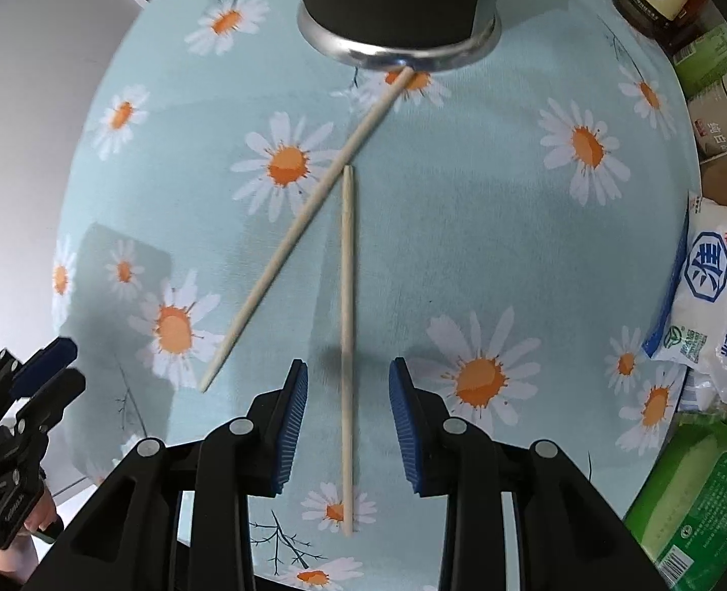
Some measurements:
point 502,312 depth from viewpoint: 0.130 meters.
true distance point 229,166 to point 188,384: 0.118 meters.
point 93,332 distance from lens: 0.154 meters.
